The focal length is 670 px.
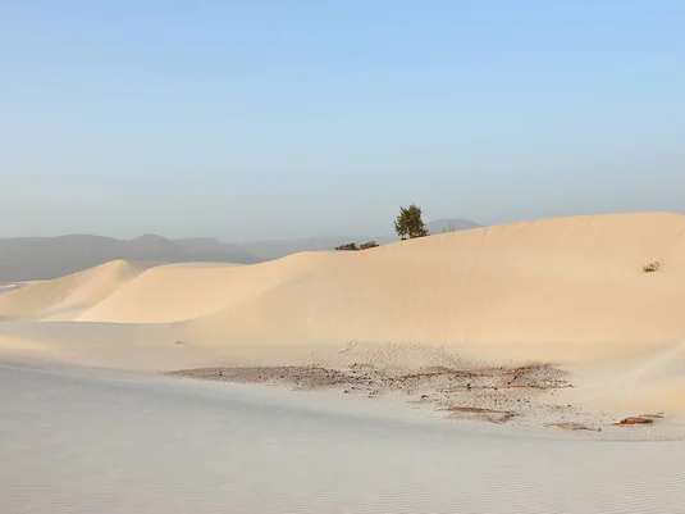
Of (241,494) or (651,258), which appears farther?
(651,258)

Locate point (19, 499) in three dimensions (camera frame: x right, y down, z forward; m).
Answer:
(-3.04, 2.28, 6.37)

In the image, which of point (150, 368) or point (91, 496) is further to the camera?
point (150, 368)

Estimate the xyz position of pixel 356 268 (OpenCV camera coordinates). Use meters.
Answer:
(0.68, 0.56, 32.78)

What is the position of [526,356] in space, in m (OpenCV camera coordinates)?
(6.18, 3.35, 22.59)

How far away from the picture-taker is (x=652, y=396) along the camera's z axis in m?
14.7

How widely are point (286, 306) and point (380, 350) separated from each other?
669 centimetres

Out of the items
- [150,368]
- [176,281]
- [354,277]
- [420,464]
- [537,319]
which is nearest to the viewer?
[420,464]

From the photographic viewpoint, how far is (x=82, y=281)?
71151mm

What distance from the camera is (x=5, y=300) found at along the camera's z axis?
66406 millimetres

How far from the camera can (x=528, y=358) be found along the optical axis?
22400 mm

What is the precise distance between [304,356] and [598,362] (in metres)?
9.70

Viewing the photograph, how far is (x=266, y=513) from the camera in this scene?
6.32 metres

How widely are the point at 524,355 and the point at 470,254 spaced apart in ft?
35.2

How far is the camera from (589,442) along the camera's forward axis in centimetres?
1014

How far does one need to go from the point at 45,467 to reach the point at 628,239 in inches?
1157

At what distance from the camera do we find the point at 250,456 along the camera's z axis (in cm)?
848

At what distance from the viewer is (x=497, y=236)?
34586mm

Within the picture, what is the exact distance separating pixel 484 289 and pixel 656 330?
758 cm

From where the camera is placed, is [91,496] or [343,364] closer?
[91,496]

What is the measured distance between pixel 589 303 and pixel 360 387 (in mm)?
12795

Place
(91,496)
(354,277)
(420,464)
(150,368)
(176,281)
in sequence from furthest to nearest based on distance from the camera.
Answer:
(176,281) > (354,277) > (150,368) > (420,464) > (91,496)

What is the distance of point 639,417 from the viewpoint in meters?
12.9
